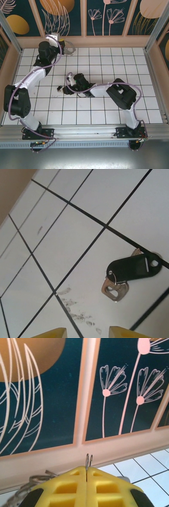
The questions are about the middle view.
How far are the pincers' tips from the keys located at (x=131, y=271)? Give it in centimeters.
7.8 centimeters

